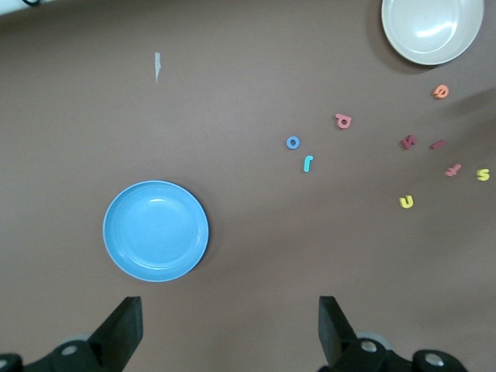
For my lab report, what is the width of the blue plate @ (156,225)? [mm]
196 mm
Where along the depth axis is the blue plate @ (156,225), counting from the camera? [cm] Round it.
58 cm
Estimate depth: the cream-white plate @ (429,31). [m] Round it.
0.58 m
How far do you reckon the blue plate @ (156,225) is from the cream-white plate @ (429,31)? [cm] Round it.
65 cm
